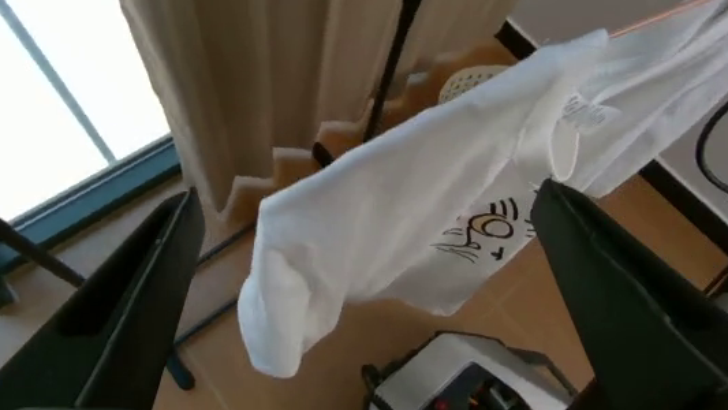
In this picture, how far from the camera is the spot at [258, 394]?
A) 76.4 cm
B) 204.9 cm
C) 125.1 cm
C

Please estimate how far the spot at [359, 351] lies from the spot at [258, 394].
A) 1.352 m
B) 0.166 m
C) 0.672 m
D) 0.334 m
D

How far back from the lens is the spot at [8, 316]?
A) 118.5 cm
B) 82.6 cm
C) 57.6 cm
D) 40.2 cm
A

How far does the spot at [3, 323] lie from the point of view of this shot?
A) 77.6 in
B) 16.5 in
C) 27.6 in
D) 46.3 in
D

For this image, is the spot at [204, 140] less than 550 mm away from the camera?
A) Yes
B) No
B

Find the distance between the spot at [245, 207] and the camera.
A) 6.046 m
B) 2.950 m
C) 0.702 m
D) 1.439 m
D

